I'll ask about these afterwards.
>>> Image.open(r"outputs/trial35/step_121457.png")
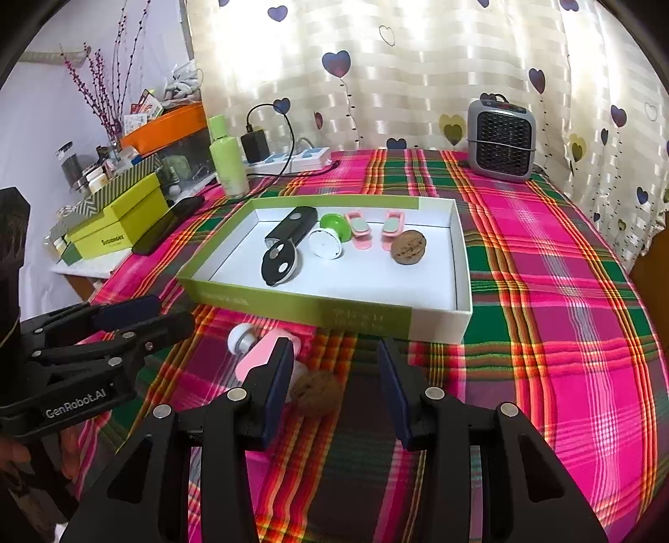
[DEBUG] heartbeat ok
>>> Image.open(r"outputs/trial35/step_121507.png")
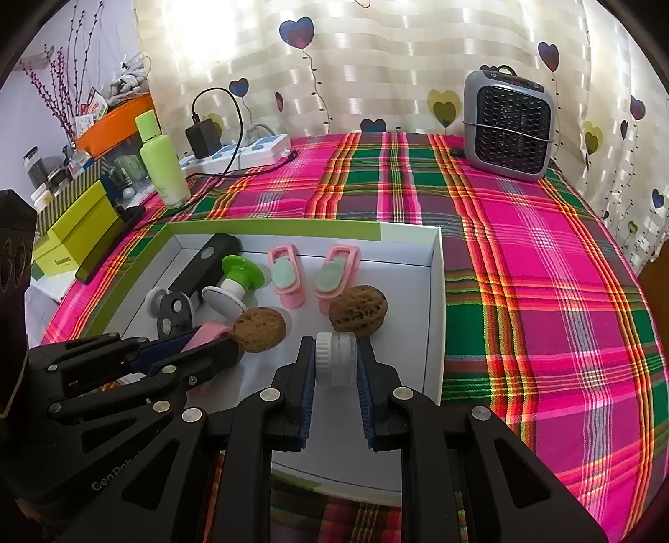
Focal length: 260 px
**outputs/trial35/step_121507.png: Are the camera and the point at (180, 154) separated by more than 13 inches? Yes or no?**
yes

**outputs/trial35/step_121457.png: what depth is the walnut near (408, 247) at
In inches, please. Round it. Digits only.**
8

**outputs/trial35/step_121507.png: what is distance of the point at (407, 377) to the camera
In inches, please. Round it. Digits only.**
5

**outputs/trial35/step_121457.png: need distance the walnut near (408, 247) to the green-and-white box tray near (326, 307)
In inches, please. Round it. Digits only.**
3

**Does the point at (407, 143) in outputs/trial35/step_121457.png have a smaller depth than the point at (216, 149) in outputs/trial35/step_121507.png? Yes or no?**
no

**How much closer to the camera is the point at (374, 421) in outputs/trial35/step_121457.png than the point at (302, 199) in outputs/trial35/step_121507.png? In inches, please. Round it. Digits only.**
5

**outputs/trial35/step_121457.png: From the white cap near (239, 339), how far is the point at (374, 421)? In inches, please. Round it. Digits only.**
4

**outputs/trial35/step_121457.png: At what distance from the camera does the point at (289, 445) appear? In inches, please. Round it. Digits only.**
5

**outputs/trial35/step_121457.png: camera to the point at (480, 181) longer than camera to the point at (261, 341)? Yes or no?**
yes

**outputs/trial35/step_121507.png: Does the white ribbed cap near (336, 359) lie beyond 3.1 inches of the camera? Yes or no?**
yes

